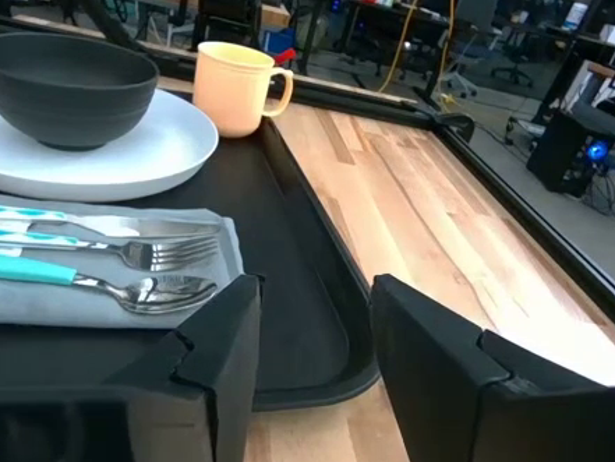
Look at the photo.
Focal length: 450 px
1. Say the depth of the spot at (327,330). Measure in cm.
30.6 centimetres
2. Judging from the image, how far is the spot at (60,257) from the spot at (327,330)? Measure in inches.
7.1 inches
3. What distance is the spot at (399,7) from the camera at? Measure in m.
3.460 metres
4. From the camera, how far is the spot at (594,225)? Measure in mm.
2773 millimetres
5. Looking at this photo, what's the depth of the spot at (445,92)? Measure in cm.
430.9 centimetres
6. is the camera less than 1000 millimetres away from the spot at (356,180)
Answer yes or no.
yes
